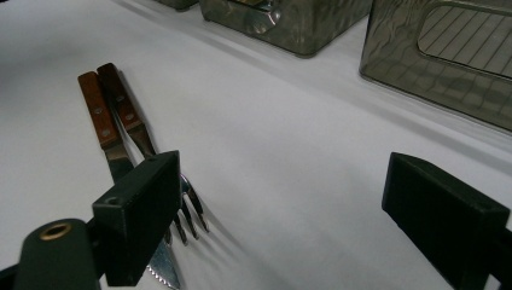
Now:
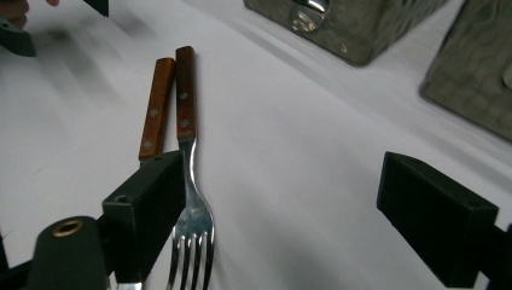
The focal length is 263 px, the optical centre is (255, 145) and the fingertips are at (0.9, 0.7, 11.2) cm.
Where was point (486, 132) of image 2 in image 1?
[418, 99]
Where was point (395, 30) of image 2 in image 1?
[334, 26]
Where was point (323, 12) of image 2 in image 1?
[270, 14]
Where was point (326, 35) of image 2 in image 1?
[276, 34]
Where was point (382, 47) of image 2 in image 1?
[325, 40]
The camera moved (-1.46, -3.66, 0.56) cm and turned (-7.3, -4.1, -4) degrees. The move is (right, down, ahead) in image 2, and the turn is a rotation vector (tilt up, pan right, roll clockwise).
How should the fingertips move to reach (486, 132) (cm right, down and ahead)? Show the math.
Match in image 1: (418, 99)
Lens distortion: small
Without the rotation = (418, 99) rotated by (7.3, 4.1, 4) degrees = (455, 74)
Disparity in y = 74 − 132 = -58 px
Pixels from centre = 74 − 145 = -71 px
Depth = (focal length × move down − pixels from centre × move ahead) / disparity = (263 × (-3.66) − (-71) × 0.56) / (-58) = (-962.58 − (-39.76)) / (-58) = -922.82 / (-58) = 15.9 cm
Right of the camera = (x − centre x) × depth / focal length = (486 − 255) × 15.9 / 263 = 14.0 cm
Down from the camera = (y − centre y) × depth / focal length = (132 − 145) × 15.9 / 263 = -0.8 cm
Offset = (right, down, depth) − fingertips = (14.0, -0.8, 15.9) − (0.9, 0.7, 11.2) = (13.1, -1.5, 4.7) cm
Between the fingers? no
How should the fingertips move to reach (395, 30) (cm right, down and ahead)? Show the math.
Match in image 1: (334, 26)
Lens distortion: small
Without the rotation = (334, 26) rotated by (7.3, 4.1, 4) degrees = (372, -14)
Disparity in y = -14 − 30 = -44 px
Pixels from centre = -14 − 145 = -159 px
Depth = (focal length × move down − pixels from centre × move ahead) / disparity = (263 × (-3.66) − (-159) × 0.56) / (-44) = (-962.58 − (-89.04)) / (-44) = -873.54 / (-44) = 19.9 cm
Right of the camera = (x − centre x) × depth / focal length = (395 − 255) × 19.9 / 263 = 10.6 cm
Down from the camera = (y − centre y) × depth / focal length = (30 − 145) × 19.9 / 263 = -8.7 cm
Offset = (right, down, depth) − fingertips = (10.6, -8.7, 19.9) − (0.9, 0.7, 11.2) = (9.7, -9.4, 8.7) cm
Between the fingers? no
